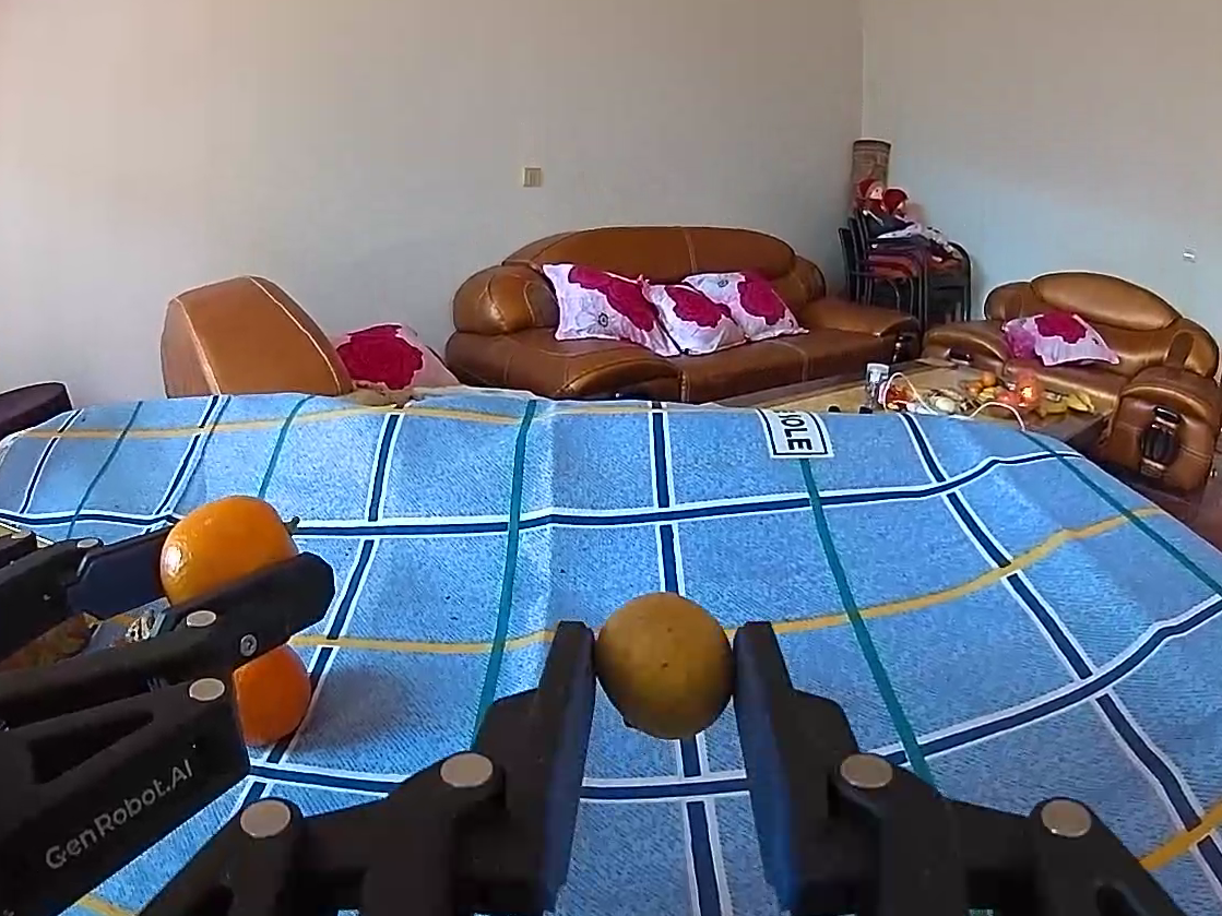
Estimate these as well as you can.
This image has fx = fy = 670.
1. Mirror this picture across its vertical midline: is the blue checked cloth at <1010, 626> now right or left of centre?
left
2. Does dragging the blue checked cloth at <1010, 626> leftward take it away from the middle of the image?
no
